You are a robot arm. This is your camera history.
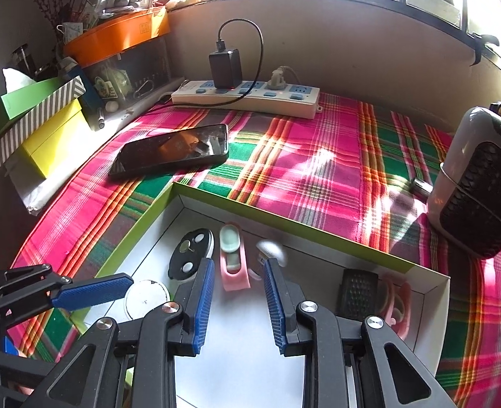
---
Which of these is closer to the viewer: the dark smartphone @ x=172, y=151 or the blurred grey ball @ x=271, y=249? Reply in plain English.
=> The blurred grey ball sits closer.
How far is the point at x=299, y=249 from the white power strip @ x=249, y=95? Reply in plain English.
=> Looks like 9.9 in.
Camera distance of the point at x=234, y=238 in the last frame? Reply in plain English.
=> Somewhere near 6.2 in.
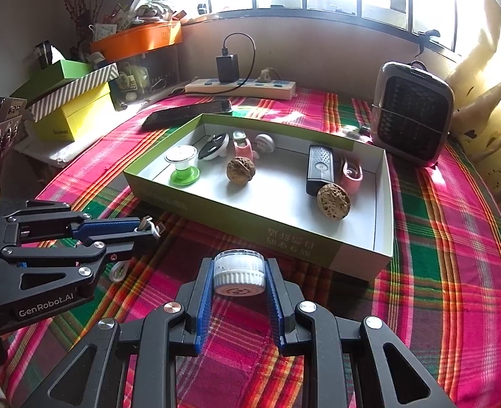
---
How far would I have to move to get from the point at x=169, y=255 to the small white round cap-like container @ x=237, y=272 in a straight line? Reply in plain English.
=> That's roughly 3.6 in.
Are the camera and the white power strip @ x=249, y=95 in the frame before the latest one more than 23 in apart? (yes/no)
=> No.
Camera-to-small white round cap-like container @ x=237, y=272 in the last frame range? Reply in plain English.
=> I'd estimate 4.0 in.
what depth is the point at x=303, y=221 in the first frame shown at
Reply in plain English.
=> Looks like 7.5 in.
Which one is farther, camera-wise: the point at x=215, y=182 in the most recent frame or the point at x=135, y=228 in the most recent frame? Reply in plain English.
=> It's the point at x=215, y=182 in the most recent frame.
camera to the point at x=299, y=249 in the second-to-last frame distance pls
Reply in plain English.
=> I'd estimate 6.6 in.
